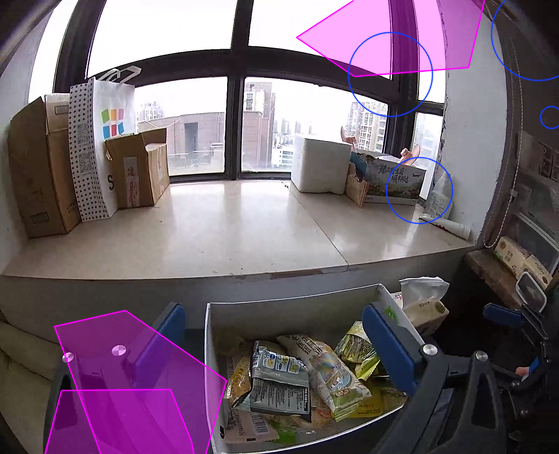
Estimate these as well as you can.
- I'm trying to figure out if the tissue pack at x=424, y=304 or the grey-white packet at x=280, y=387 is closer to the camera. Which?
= grey-white packet
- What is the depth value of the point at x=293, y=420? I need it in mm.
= 206
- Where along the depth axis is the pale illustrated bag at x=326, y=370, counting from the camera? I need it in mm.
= 243
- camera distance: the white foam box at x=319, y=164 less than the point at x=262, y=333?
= no
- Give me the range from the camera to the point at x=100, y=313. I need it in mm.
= 304
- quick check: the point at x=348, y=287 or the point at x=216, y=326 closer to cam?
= point at x=216, y=326
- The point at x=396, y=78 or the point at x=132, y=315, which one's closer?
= point at x=132, y=315
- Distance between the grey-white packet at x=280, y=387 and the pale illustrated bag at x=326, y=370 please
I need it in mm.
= 67
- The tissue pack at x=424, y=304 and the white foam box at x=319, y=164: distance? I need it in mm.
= 502
